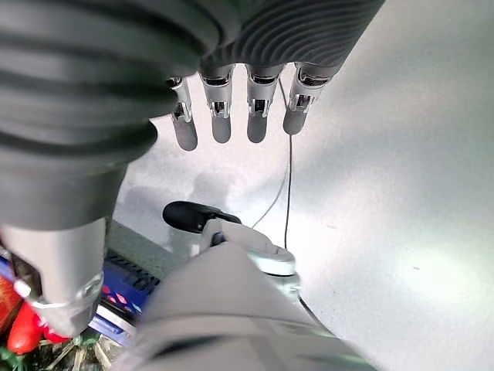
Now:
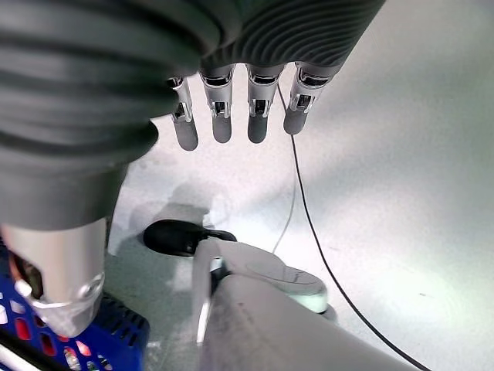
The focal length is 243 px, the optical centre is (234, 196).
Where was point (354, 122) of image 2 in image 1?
[353, 108]
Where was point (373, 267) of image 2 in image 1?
[368, 243]
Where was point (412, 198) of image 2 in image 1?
[409, 179]
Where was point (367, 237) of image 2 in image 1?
[364, 216]
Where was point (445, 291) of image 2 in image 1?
[439, 266]
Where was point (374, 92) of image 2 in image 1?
[374, 77]
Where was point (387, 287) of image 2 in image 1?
[381, 261]
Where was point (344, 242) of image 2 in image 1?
[341, 221]
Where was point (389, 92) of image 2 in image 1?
[389, 76]
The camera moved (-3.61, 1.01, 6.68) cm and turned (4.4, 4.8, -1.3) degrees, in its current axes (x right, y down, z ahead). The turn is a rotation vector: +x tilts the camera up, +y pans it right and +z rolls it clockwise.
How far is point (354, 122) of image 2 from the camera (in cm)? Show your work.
In image 1: (353, 108)
Lens distortion: small
Without the rotation = (353, 108) rotated by (-4.4, -4.8, 1.3) degrees = (328, 134)
Parallax in x = 328 - 354 = -26 px
Pixels from centre = 328 - 234 = 94 px
Depth = (focal length * move right - pixels from centre * move ahead) / parallax = (243 * (-3.61) - 94 * 6.68) / (-26) = (-877.23 - 627.92) / (-26) = -1505.15 / (-26) = 57.9 cm
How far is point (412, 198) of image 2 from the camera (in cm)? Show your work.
In image 1: (409, 179)
Lens distortion: small
Without the rotation = (409, 179) rotated by (-4.4, -4.8, 1.3) degrees = (380, 202)
Parallax in x = 380 - 412 = -32 px
Pixels from centre = 380 - 234 = 146 px
Depth = (focal length * move right - pixels from centre * move ahead) / parallax = (243 * (-3.61) - 146 * 6.68) / (-32) = (-877.23 - 975.28) / (-32) = -1852.51 / (-32) = 57.9 cm
